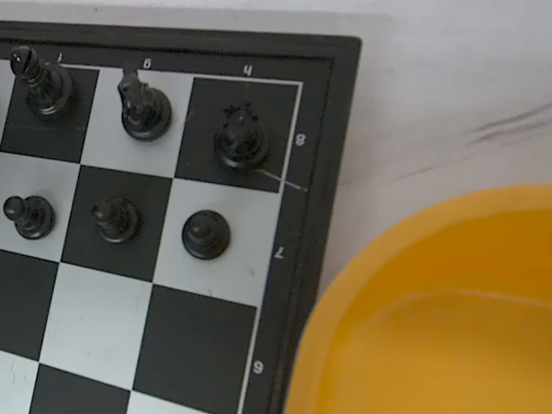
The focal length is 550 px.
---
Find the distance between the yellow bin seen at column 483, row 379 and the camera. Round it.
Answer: 0.20 m from the camera.
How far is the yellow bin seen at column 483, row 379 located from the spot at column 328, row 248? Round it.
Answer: Roughly 0.06 m in a straight line.
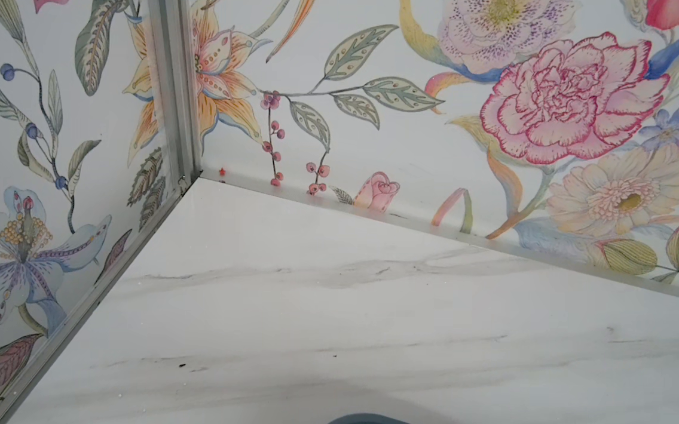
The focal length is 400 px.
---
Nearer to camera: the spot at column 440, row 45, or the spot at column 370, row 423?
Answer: Closer: the spot at column 370, row 423
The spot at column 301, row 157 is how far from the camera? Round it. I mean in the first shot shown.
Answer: Depth: 0.20 m.
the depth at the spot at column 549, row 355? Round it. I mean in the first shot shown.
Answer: The spot at column 549, row 355 sits about 0.20 m away.
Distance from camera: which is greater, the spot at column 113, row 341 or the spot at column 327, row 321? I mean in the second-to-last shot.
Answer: The spot at column 113, row 341 is deeper.
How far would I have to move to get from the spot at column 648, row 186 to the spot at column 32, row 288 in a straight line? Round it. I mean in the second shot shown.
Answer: I'd say 0.67 m.
